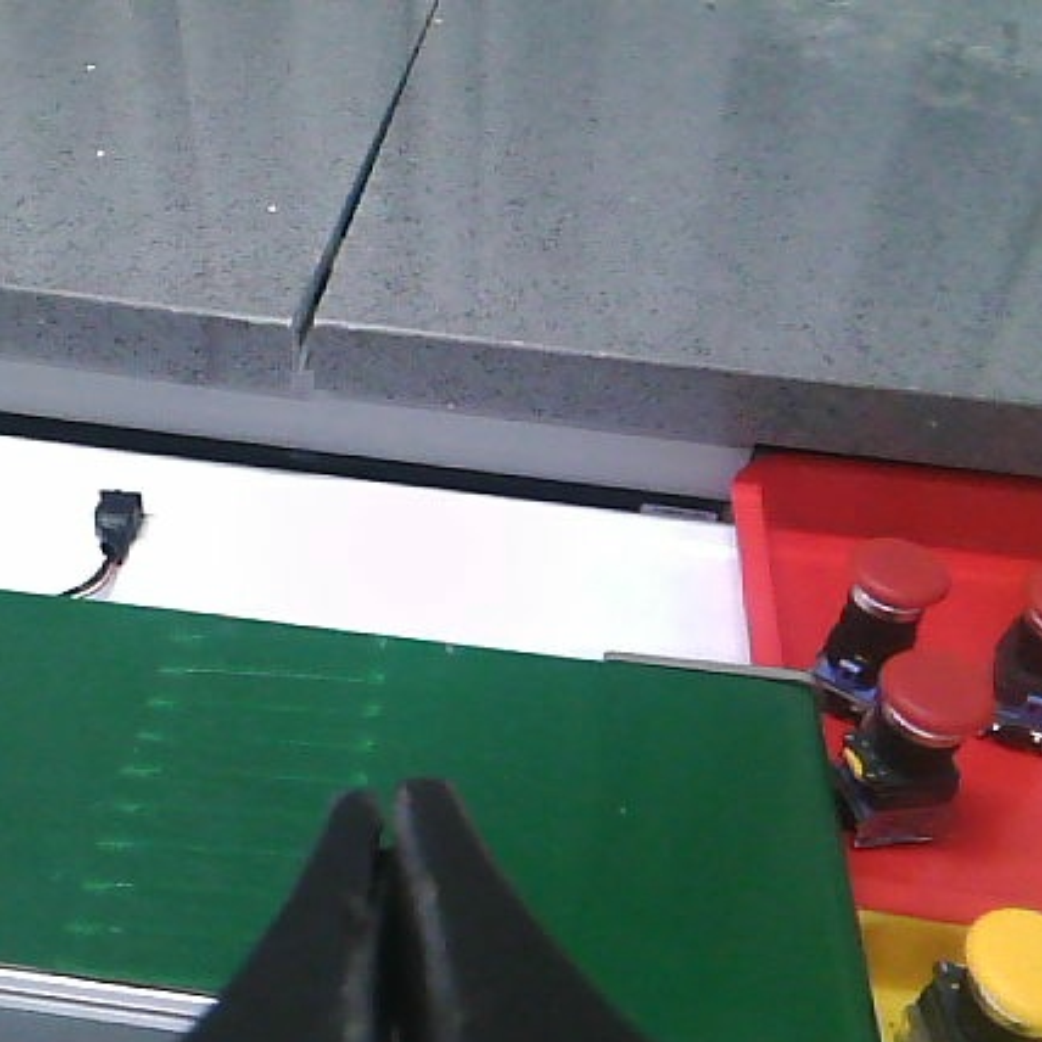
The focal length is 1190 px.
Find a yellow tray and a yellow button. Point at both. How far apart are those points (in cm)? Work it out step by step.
Yellow tray: pixel (904, 948), depth ≈ 40.6 cm
Yellow button: pixel (1038, 975), depth ≈ 33.8 cm
Difference in the image plane ≈ 1.7 cm
Depth difference = 40.6 - 33.8 = 6.8 cm
Straight-line distance = √(difference in the image plane² + depth difference²) = √(1.7² + 6.8²) = 7.0 cm
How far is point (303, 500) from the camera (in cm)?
60.8
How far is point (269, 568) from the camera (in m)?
0.57
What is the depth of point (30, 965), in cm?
34.5
